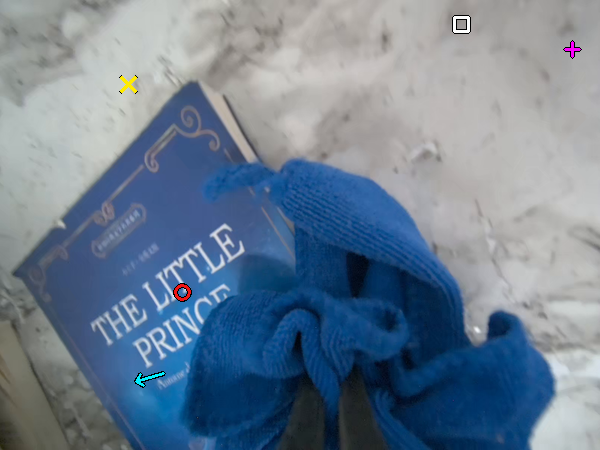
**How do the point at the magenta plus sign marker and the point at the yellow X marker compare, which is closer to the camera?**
the point at the magenta plus sign marker

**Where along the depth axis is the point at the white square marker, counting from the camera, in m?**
0.080 meters

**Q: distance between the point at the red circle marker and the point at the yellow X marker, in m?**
0.092 meters

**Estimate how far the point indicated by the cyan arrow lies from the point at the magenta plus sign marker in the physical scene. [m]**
0.231 meters

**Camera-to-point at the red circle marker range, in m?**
0.121 meters

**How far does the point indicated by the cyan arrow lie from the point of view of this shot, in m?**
0.146 meters

